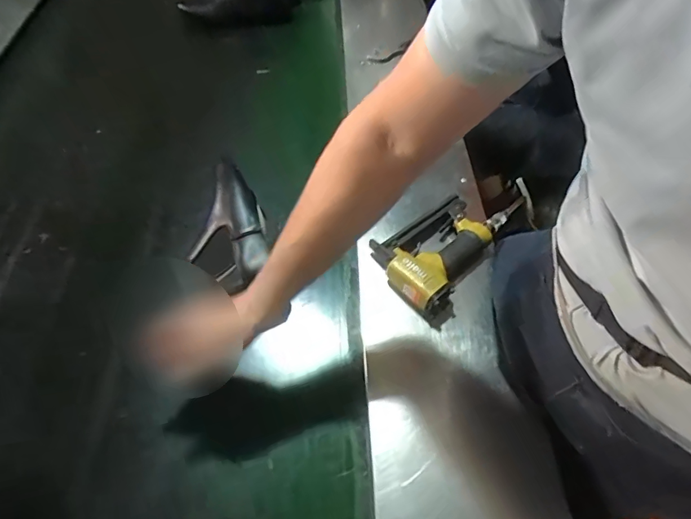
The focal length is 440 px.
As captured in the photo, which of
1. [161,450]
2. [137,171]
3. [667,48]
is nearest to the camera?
[667,48]

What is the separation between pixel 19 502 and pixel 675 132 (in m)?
0.667

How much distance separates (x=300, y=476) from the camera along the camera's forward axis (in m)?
0.538

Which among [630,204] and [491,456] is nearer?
[630,204]

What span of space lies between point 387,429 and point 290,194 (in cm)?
93.5

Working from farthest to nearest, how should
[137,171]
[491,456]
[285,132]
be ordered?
[285,132] → [137,171] → [491,456]

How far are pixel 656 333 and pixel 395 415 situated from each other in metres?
0.321

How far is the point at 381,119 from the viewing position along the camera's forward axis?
0.376 metres

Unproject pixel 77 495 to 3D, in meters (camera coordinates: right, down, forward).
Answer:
(-0.306, 0.269, 0.497)

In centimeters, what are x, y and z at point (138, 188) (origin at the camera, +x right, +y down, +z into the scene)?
(-46.9, -16.1, 98.8)

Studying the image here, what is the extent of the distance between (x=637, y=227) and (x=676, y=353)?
0.099 meters

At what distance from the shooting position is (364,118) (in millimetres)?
383

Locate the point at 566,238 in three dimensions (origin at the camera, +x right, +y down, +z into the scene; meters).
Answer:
(0.203, -0.019, 0.400)

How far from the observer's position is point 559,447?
21.06 inches

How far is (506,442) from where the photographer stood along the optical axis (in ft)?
2.027

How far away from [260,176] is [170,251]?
0.587m

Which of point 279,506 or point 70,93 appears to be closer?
point 279,506

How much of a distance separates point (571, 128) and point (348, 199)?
0.591m

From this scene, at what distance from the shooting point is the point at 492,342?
1.980 feet

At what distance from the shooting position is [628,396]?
344mm

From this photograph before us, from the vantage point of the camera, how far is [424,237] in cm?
70.8

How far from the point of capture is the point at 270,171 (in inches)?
49.63
